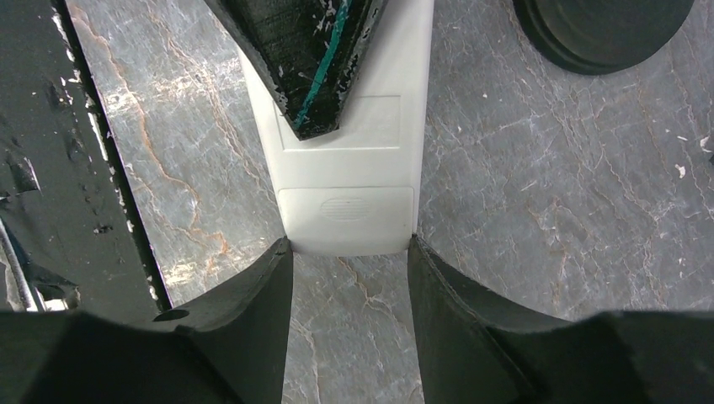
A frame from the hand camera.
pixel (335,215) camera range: 135 millimetres
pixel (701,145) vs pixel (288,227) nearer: Pixel (288,227)
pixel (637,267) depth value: 256 millimetres
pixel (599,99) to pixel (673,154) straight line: 70 millimetres
